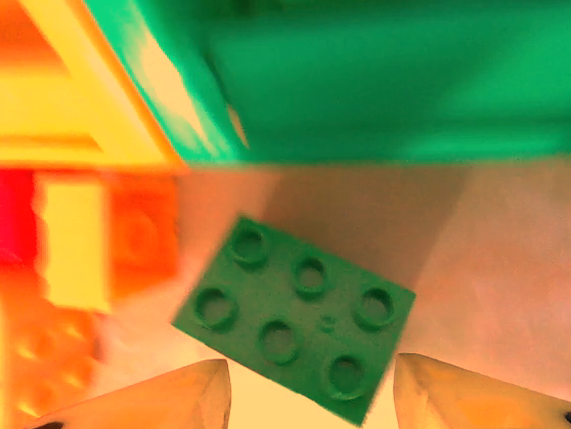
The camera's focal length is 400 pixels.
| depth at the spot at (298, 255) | 8.7cm. |
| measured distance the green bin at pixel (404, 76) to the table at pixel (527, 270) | 6.5cm. |
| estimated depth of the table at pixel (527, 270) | 9.6cm. |
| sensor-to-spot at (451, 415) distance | 6.2cm. |
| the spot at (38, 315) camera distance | 11.6cm. |
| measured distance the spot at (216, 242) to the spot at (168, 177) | 2.4cm. |
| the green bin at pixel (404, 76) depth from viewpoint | 6.2cm. |
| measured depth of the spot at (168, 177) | 11.9cm. |
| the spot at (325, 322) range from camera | 8.4cm. |
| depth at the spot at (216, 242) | 12.2cm. |
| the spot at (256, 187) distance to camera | 11.7cm. |
